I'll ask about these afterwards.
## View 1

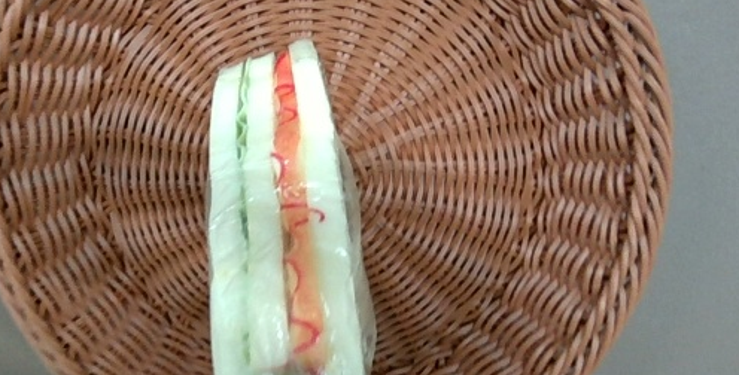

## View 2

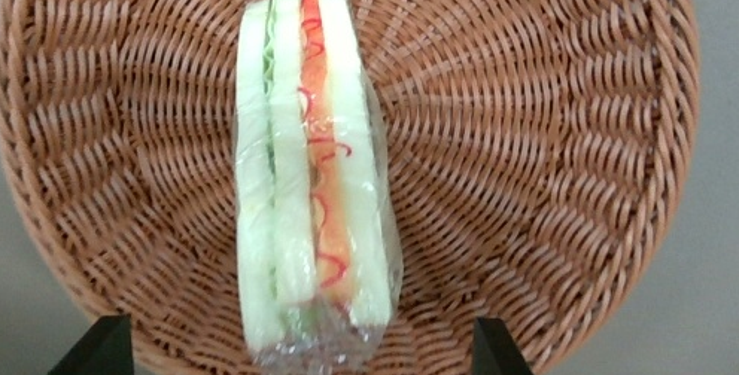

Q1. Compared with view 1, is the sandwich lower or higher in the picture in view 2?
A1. Higher.

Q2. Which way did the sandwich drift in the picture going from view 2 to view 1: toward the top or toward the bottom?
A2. Toward the bottom.

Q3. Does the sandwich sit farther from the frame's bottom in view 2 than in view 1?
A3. Yes.

